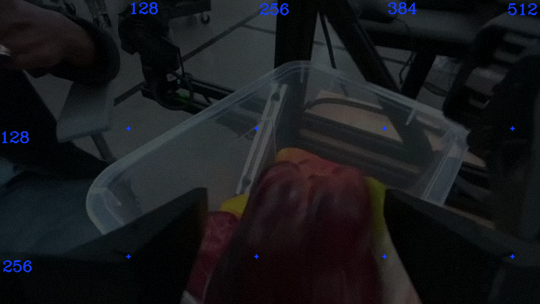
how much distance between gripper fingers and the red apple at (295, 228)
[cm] around 1.1 cm
